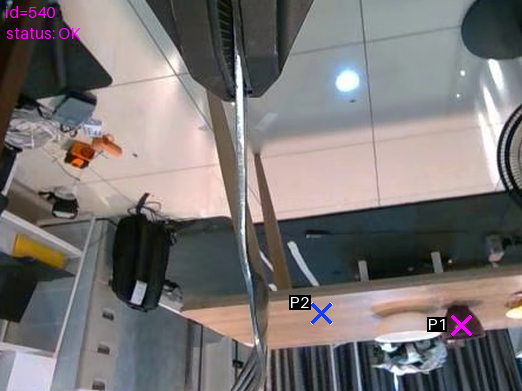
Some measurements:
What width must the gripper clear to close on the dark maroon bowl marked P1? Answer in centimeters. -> 7.4 centimetres
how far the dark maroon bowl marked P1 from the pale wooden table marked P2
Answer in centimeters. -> 29.3 centimetres
